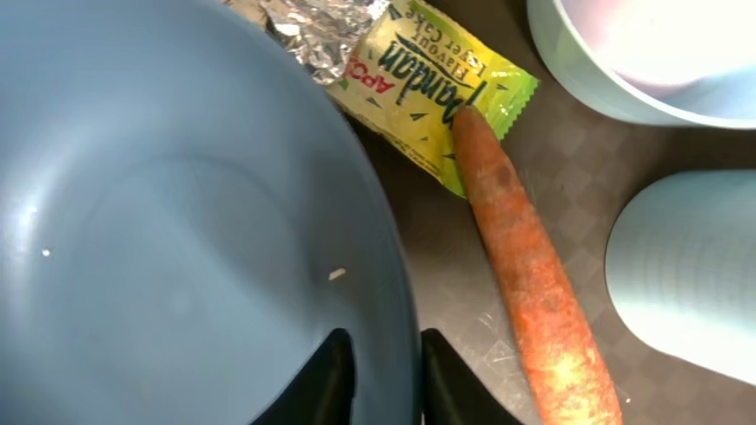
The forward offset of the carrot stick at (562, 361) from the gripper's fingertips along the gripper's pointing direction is 24 mm.
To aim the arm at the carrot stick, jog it 63 mm right and 31 mm down.
